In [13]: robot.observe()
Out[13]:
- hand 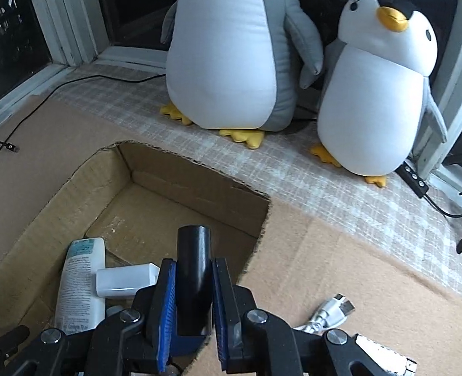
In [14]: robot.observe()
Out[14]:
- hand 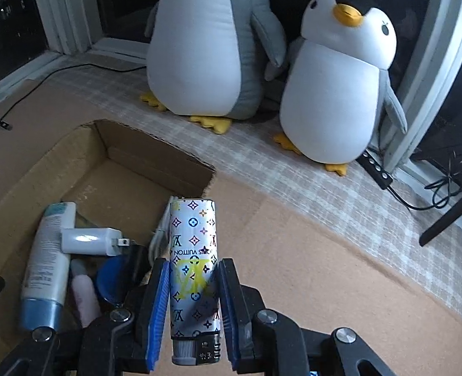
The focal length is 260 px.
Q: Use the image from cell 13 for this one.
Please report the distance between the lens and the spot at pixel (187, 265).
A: About 110 millimeters.
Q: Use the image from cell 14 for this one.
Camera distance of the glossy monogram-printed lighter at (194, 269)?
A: About 106 millimeters.
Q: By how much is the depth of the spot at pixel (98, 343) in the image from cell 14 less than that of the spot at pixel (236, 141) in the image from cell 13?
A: 266 millimeters.
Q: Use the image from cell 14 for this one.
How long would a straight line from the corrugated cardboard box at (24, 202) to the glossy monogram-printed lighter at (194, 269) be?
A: About 217 millimeters.
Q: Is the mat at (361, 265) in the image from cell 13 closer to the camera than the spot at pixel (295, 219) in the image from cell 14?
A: Yes.
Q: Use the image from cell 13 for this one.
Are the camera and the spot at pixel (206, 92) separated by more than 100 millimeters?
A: Yes.
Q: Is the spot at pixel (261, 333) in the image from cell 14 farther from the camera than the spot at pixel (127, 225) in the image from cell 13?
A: No.
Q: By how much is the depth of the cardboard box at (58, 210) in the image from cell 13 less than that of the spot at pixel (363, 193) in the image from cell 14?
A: 112 millimeters.
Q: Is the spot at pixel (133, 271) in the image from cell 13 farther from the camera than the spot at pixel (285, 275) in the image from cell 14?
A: No.
